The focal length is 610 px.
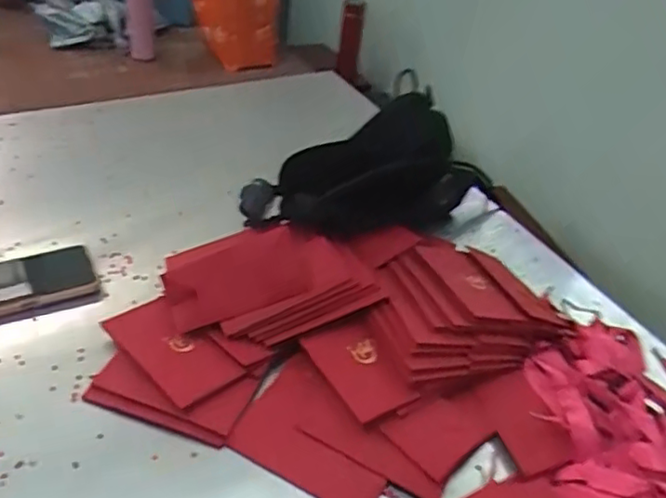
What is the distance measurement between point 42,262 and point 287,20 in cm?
200.2

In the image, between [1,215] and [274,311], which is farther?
[1,215]

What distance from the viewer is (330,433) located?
55.1 cm

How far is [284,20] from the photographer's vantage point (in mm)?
2481

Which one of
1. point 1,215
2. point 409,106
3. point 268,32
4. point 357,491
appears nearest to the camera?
point 357,491

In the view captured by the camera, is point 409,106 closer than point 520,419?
No

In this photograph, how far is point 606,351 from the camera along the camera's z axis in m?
0.640

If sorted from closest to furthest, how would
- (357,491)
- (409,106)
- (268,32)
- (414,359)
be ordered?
(357,491) → (414,359) → (409,106) → (268,32)

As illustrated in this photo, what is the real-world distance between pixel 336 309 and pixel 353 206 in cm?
14.4

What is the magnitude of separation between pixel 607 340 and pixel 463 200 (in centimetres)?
29.0

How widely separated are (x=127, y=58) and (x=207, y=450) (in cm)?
166.9

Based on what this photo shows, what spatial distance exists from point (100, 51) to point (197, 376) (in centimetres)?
155.3

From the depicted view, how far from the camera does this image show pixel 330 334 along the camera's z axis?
0.624 meters

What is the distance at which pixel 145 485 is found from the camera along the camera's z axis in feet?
1.674

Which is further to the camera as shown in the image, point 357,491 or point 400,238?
point 400,238

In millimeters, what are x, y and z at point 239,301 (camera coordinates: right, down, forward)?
(-93, 52, 608)

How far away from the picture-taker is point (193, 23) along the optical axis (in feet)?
6.252

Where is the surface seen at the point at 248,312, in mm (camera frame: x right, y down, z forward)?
(-84, 64, 612)

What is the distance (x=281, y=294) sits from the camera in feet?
2.044

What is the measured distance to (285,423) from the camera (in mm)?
550

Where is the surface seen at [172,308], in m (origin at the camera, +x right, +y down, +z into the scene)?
(-0.163, 0.061, 0.622)

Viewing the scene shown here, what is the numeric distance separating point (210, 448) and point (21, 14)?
1624mm

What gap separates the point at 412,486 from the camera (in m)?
0.532
